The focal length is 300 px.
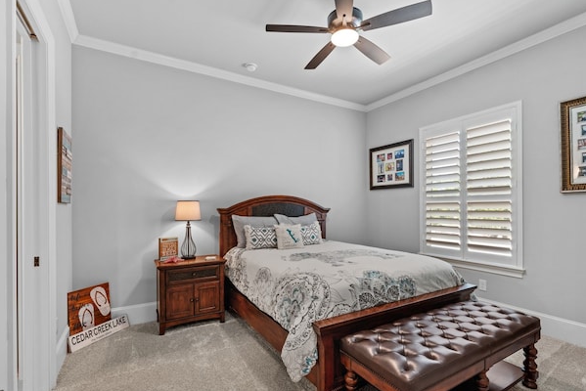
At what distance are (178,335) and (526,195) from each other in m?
3.73

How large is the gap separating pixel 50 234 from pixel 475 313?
2.93m

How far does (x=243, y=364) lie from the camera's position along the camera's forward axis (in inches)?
92.8

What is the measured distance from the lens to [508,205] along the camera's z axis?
3.21m

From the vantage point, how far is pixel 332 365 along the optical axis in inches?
73.4

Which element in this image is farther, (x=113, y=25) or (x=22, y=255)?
(x=113, y=25)

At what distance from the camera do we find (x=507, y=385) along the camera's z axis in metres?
1.95

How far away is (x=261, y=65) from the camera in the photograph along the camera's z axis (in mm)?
3655

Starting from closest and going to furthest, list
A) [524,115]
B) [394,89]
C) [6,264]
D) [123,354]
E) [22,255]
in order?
[6,264] < [22,255] < [123,354] < [524,115] < [394,89]

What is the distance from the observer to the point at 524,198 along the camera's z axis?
10.2 feet

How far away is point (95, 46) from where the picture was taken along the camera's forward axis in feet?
10.2

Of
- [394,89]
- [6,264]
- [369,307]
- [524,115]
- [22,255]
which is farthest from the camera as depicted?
[394,89]

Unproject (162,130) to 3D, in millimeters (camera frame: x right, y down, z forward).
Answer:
(-1476, -737, 3445)

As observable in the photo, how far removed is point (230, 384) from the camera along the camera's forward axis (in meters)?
2.10

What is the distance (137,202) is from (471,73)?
4.11 meters

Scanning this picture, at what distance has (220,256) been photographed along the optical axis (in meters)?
3.60

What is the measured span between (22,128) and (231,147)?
7.05 feet

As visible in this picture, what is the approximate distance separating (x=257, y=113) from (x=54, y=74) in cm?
230

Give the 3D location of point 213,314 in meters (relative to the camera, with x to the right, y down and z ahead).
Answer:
(-0.83, 1.24, 3.16)

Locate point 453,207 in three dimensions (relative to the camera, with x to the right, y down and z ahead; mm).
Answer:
(1979, 151, 3741)

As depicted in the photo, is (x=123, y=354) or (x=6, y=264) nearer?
(x=6, y=264)

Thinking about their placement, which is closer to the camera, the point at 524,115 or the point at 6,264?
the point at 6,264

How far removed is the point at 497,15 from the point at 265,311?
328 centimetres
